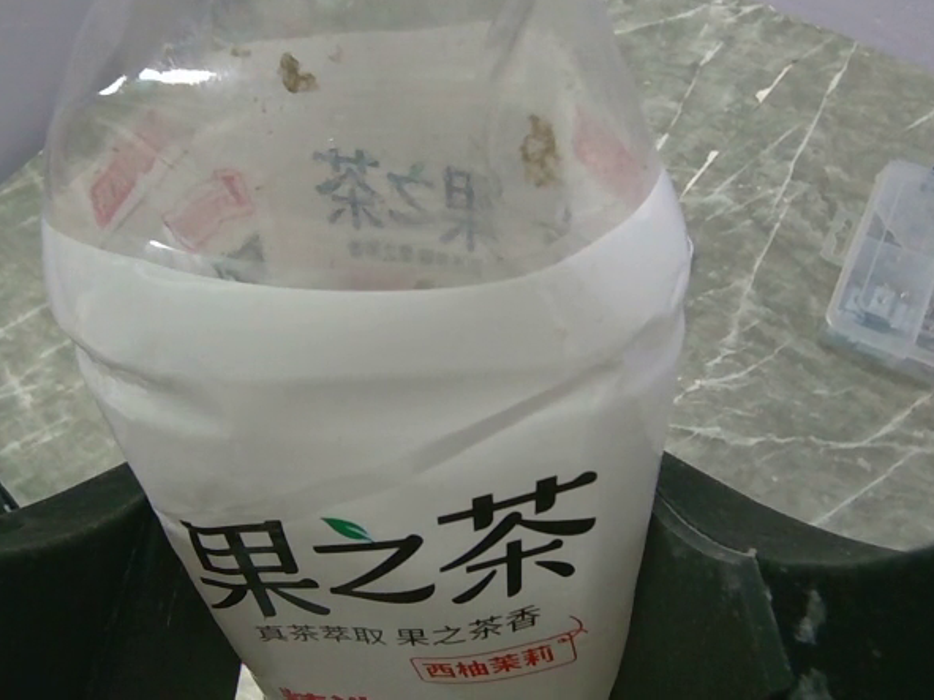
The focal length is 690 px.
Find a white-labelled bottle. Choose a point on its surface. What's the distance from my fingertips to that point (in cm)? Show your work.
Where the fingertips would meet: at (423, 404), depth: about 14.9 cm
White-labelled bottle: at (384, 416), depth: about 6.6 cm
Forward = object depth - fingertip depth = 6.6 - 14.9 = -8.3 cm
Right of the fingertips: about -0.1 cm
Down from the fingertips: about -0.9 cm
Distance = sqrt(forward^2 + right^2 + down^2) = sqrt((-8.3)^2 + (-0.1)^2 + (-0.9)^2) = 8.3 cm
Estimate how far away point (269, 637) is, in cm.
8.7
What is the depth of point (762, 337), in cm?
46.8
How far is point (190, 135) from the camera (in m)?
0.071
